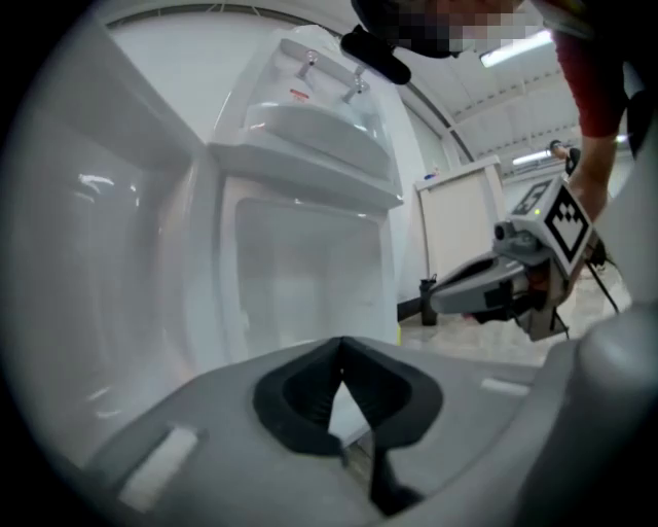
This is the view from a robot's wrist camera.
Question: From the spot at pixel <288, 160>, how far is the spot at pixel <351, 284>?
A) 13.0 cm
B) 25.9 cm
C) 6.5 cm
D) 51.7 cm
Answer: B

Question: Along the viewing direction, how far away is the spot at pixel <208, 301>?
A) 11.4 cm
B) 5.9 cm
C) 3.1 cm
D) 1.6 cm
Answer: A

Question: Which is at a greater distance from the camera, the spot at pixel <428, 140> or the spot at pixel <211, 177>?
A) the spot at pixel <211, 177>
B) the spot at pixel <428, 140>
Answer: B

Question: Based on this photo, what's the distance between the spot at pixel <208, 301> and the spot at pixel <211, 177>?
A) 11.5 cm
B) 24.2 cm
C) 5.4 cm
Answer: A

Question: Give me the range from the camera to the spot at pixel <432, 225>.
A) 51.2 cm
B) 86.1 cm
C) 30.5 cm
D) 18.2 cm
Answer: B

